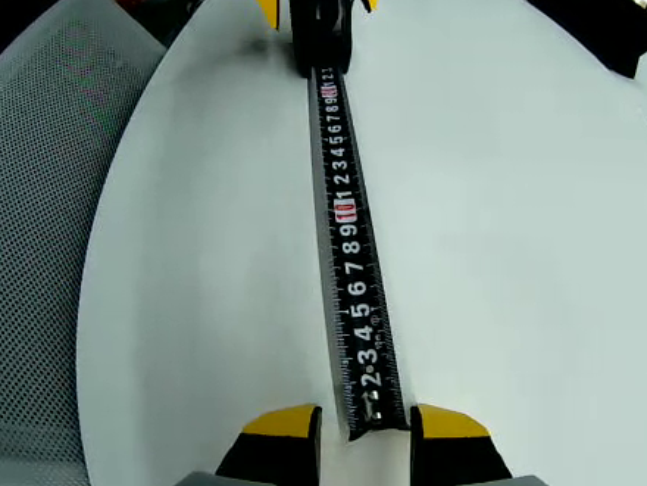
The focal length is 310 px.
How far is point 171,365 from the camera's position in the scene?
0.138m

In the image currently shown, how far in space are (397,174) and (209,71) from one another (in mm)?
210

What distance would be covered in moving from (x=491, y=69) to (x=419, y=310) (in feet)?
0.714

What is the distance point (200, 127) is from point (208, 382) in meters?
0.174

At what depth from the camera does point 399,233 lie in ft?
0.508

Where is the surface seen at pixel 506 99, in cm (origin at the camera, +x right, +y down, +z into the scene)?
(13.8, -11.4, 19.3)

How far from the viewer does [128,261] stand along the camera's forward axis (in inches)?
6.47

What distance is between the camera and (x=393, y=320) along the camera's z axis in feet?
0.451

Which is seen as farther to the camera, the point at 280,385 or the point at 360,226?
the point at 360,226

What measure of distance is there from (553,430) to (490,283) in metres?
0.089

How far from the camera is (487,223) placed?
0.153 m

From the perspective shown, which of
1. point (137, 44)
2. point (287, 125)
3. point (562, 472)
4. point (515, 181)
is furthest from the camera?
point (137, 44)

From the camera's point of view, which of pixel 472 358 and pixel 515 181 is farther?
pixel 515 181

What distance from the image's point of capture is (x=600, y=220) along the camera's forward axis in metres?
0.147

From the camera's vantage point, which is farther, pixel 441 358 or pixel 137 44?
pixel 137 44

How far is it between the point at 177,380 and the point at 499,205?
0.198 metres

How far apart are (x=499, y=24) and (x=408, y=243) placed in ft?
1.018

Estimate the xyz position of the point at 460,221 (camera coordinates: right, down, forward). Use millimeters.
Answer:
(73, -12, 155)

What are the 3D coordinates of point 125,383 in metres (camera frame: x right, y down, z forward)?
(-0.112, 0.074, 0.134)

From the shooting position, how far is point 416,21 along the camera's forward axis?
245 mm

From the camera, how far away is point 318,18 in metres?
0.185

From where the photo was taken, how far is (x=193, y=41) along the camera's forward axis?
0.289m

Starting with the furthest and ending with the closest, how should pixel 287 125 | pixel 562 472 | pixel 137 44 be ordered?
1. pixel 137 44
2. pixel 287 125
3. pixel 562 472
